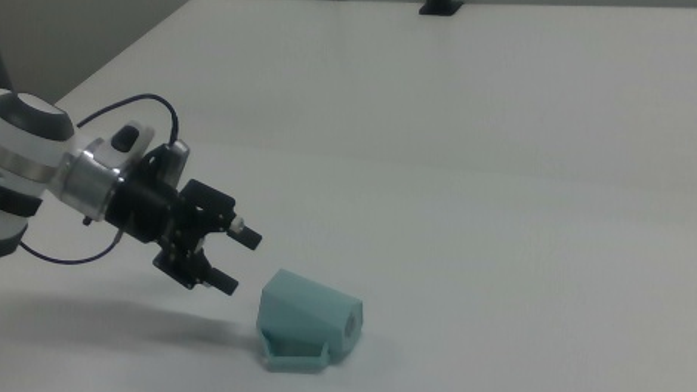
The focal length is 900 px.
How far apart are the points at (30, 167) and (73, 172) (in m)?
0.081
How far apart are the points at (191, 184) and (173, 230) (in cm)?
6.0
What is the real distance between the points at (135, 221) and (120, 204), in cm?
2.5
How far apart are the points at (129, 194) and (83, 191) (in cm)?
5.1
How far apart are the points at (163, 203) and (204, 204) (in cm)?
5.7
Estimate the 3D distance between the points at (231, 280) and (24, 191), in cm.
27.0
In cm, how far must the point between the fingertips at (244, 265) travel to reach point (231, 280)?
4.4
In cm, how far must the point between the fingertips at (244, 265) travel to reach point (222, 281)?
4.6
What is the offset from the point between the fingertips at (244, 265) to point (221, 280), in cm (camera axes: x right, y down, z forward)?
-3.0, 1.9, 2.9
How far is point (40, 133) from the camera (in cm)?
92.6
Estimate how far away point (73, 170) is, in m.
1.006
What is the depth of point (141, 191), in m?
1.015
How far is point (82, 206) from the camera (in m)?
1.020
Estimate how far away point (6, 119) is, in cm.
91.8
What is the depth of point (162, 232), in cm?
104.8
